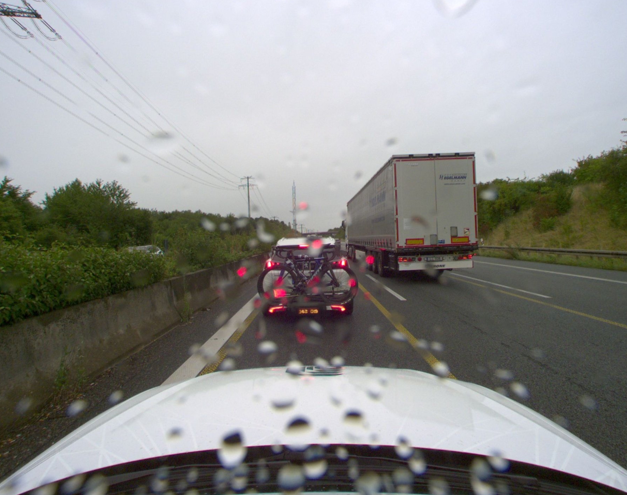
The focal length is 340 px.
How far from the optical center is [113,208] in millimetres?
39513

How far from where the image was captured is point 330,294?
19.9 ft

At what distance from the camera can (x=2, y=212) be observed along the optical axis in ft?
83.3

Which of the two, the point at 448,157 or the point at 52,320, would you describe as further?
the point at 448,157

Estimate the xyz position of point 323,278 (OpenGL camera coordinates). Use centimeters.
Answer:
(17, -55, -619)

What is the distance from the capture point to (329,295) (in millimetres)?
5687

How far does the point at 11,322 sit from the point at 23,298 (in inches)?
8.8

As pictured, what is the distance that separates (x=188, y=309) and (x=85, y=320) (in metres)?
2.63

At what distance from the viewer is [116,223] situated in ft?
135

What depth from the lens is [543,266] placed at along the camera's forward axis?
16.2 m

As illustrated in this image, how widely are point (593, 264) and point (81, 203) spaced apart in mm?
45484

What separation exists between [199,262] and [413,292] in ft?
19.5

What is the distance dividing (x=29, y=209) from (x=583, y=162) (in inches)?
2407

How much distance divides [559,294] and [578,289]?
1284 mm

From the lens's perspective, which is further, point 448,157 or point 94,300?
point 448,157

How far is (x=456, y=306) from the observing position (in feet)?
24.4

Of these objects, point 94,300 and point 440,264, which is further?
point 440,264

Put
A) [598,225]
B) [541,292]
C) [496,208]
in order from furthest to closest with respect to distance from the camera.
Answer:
[496,208], [598,225], [541,292]

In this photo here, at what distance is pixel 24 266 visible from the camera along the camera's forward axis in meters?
3.21

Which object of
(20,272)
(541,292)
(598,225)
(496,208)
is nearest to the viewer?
(20,272)

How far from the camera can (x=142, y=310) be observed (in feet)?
17.2

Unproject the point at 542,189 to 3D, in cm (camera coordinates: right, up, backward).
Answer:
(2414, 609, -3617)

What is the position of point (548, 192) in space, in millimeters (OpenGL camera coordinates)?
(24495, 5655, -35730)
